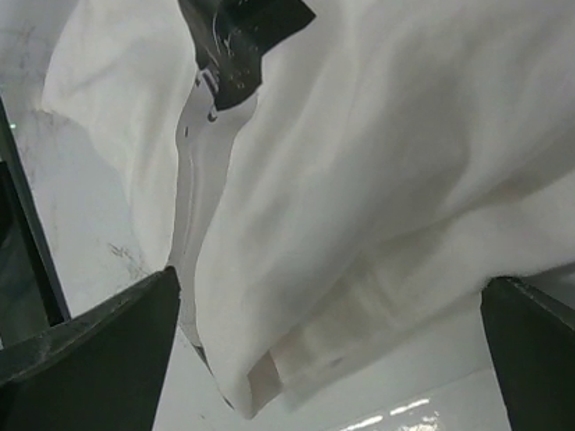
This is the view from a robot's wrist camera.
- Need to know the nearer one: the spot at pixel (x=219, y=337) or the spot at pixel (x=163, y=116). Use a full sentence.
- Looking at the spot at pixel (x=219, y=337) and the spot at pixel (x=163, y=116), the camera sits closer to the spot at pixel (x=219, y=337).
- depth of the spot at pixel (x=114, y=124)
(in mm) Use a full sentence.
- The distance from the camera to the spot at pixel (x=114, y=124) comes out to 239 millimetres.
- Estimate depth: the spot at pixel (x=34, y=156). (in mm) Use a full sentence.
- The distance from the camera to the spot at pixel (x=34, y=156) is 404 millimetres.
